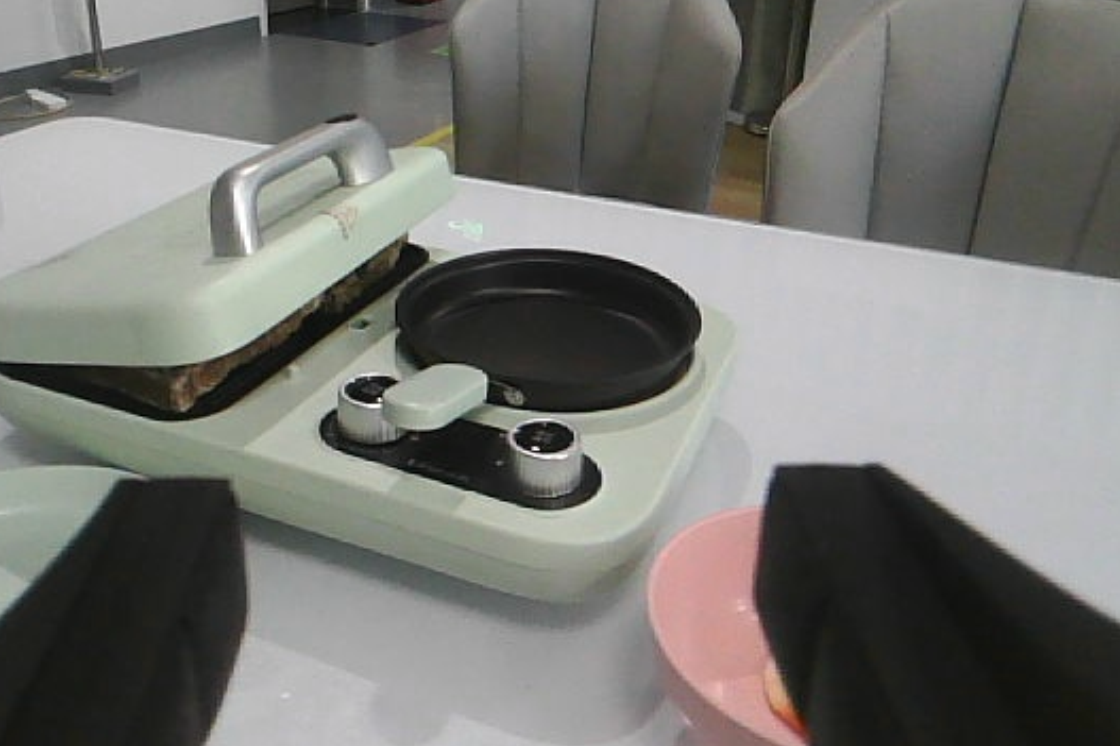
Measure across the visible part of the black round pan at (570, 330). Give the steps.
Actual size ≈ 15.7 cm
Opposite edges: (395, 312), (691, 345)
Size in pixels = √((691 − 395)² + (345 − 312)²) = 298 px
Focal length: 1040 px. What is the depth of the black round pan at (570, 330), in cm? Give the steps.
Distance = focal length × actual size ÷ size in pixels = 1040 × 15.7 ÷ 298 = 54.8 cm
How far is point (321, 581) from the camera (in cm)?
47.5
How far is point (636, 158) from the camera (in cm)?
184.4
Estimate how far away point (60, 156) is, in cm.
105.6
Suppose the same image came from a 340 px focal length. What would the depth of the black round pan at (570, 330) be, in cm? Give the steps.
Distance = focal length × actual size ÷ size in pixels = 340 × 15.7 ÷ 298 = 17.9 cm
